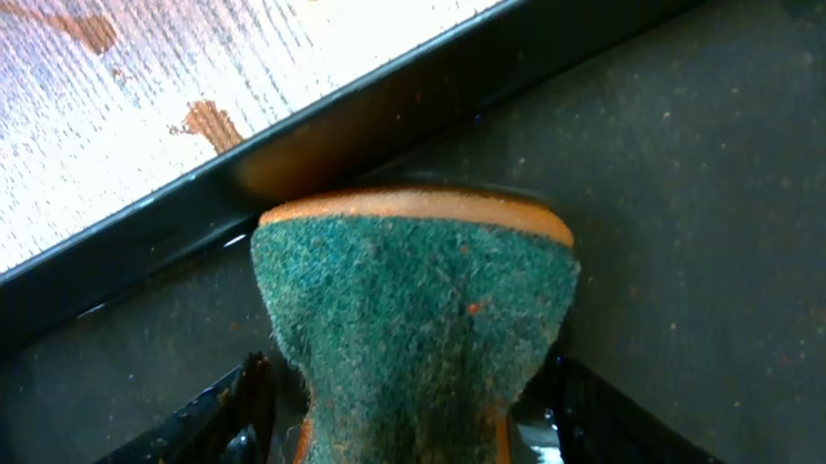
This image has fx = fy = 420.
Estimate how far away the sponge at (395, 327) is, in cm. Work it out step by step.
Physical span ≈ 5.4 cm
Endpoints: (274, 328), (558, 326)
Apparent span = √((558 − 274)² + (328 − 326)²) = 284 px
Distance from the camera = focal length × physical span ÷ apparent span = 420 × 5.4 ÷ 284 = 8.0 cm
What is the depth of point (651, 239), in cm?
9.6
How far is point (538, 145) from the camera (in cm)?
9.4
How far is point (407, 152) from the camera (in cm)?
9.5
